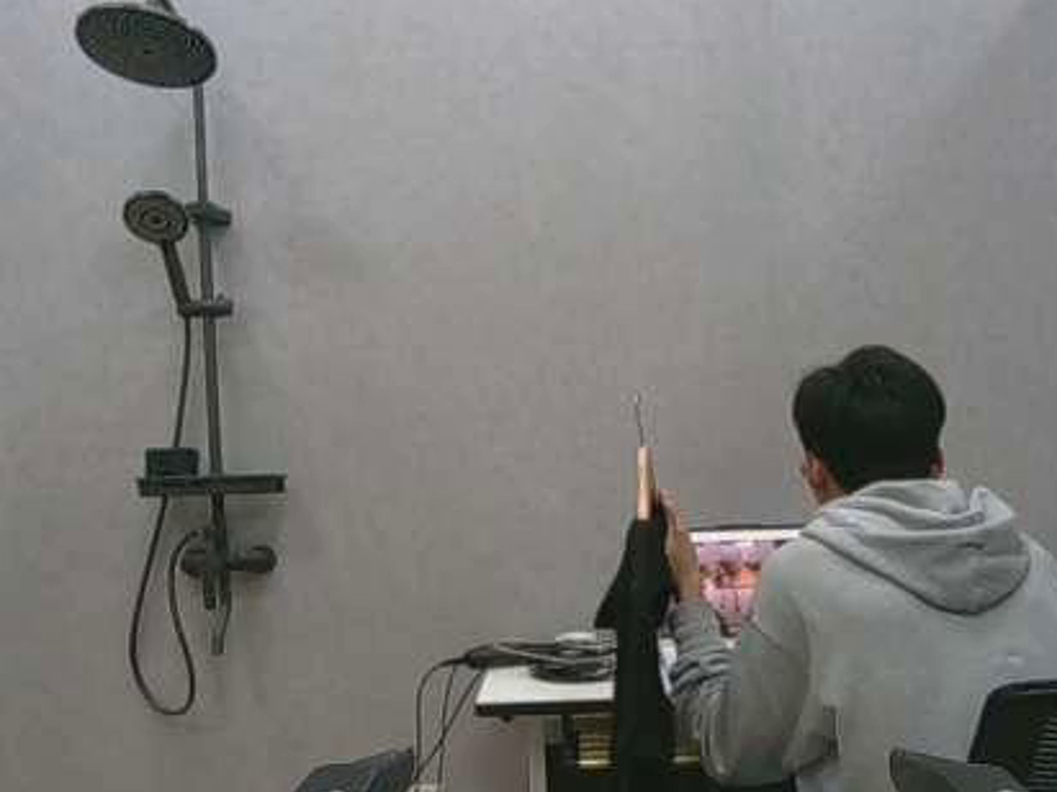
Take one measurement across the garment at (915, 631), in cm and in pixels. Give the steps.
Actual size ~ 49.2 cm
Edge pixels: (718, 780), (1034, 542)
Size in pixels = sqrt((1034 - 718)**2 + (780 - 542)**2) = 396 px
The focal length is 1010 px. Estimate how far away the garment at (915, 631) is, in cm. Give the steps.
Distance from the camera = focal length * actual size / size in pixels = 1010 * 49.2 / 396 = 125.5 cm
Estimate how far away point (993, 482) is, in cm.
224.6
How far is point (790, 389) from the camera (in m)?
2.211
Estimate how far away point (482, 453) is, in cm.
222.1
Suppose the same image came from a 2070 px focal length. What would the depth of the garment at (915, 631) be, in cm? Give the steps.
Distance from the camera = focal length * actual size / size in pixels = 2070 * 49.2 / 396 = 257.2 cm
